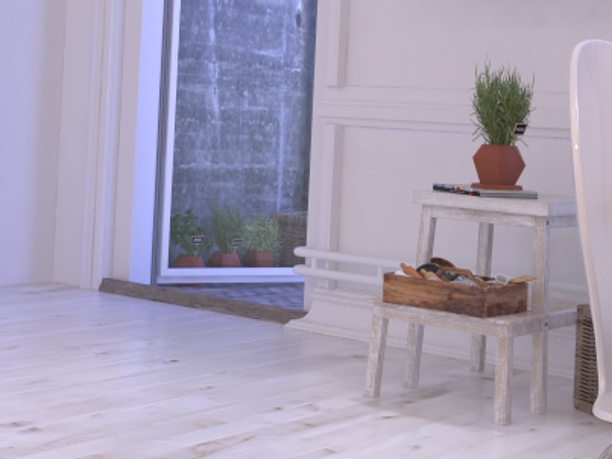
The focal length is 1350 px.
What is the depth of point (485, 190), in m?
3.683
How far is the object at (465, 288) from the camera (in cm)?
345.5
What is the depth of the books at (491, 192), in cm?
368.6
